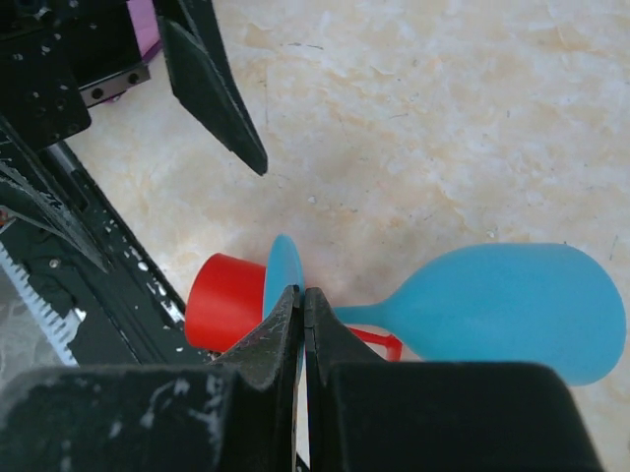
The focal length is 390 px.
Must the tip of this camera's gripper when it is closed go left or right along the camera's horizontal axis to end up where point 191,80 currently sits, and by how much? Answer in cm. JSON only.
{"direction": "left", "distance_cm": 5.5}

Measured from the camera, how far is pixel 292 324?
105 mm

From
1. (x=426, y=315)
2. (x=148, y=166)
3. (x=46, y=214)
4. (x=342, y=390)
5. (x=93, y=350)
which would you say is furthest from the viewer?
(x=148, y=166)

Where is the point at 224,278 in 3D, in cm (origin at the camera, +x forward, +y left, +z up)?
(30.9, 7.2, -3.2)

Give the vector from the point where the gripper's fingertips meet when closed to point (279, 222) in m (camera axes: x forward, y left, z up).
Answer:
(0.236, 0.032, 0.037)

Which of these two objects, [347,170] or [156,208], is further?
[156,208]

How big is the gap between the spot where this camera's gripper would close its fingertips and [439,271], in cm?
8.1

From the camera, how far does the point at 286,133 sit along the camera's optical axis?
1.313 feet

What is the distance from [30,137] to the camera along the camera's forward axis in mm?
172

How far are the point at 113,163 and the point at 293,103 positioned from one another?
211 mm

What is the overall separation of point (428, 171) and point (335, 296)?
0.490 feet

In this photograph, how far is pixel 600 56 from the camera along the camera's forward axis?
364mm

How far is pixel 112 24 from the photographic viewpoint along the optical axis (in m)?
0.178

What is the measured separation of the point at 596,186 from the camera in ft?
1.131

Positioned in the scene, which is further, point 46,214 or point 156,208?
point 156,208

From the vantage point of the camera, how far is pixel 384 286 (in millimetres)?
358

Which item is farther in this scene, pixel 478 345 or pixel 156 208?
pixel 156 208

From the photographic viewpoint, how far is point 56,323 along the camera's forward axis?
396 millimetres

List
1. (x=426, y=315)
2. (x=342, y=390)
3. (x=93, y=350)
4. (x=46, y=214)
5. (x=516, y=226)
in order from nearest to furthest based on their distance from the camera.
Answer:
1. (x=342, y=390)
2. (x=46, y=214)
3. (x=426, y=315)
4. (x=516, y=226)
5. (x=93, y=350)

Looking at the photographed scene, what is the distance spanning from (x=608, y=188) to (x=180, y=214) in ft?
1.344

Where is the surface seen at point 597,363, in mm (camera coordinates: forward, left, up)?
(186, -138, -61)

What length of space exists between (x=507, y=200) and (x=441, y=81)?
0.136 metres

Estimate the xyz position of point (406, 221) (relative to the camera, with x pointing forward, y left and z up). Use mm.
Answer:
(365, -86, 17)

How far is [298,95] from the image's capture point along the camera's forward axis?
0.406 metres

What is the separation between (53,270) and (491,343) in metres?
0.427

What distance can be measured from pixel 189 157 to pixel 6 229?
221 mm

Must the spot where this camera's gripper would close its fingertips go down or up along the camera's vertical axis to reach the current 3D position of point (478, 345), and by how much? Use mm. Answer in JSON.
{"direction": "down", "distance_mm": 29}
